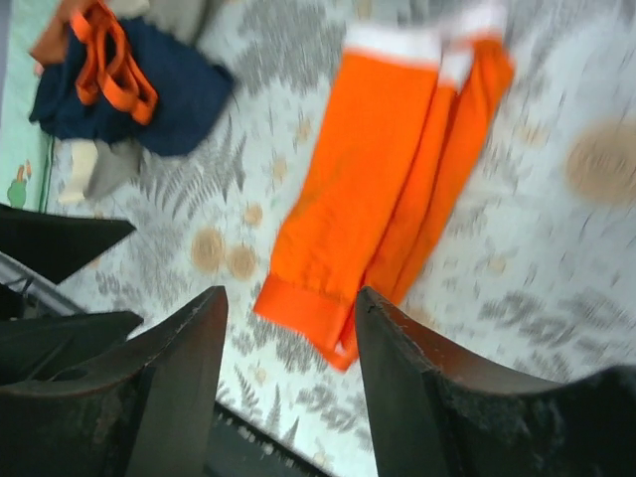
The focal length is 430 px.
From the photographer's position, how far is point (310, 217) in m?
0.28

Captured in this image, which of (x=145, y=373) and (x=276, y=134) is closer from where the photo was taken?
(x=145, y=373)

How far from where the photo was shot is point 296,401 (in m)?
0.31

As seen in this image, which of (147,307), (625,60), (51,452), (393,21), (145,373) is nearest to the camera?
(51,452)

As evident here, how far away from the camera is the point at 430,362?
0.274 feet

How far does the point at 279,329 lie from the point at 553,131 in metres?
0.22

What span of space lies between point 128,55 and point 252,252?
21.9 centimetres

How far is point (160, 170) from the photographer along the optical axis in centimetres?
41.1

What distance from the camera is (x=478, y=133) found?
24.7cm

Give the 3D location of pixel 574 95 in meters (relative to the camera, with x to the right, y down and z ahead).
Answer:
(0.140, -0.078, 0.242)

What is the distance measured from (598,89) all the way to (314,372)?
9.51 inches

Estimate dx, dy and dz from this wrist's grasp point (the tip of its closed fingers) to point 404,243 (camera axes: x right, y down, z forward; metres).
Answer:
(0.062, -0.017, 0.111)

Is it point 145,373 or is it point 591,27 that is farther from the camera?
point 591,27

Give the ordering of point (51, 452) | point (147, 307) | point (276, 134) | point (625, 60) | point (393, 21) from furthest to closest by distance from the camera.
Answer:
point (147, 307) → point (276, 134) → point (393, 21) → point (625, 60) → point (51, 452)

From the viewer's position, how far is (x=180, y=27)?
14.98 inches

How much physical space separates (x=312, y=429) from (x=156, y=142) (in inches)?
11.20

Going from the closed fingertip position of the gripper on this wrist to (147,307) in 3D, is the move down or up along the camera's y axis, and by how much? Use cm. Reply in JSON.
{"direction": "down", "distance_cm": 4.6}

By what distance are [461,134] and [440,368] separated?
0.20 meters

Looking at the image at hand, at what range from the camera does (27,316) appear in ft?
0.93

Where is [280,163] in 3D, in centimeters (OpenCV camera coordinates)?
(-3.0, -5.9, 33.8)

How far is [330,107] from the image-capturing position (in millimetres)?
284

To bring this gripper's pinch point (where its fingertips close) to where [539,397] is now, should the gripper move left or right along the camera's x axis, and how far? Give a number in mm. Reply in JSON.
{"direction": "right", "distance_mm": 32}

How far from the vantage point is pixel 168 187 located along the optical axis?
40.3 centimetres

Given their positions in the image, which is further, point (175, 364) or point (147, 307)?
point (147, 307)

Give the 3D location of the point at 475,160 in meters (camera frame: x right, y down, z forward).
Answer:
(0.090, -0.045, 0.253)

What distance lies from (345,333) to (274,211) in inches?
4.60

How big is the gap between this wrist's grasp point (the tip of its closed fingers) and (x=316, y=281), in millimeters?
131
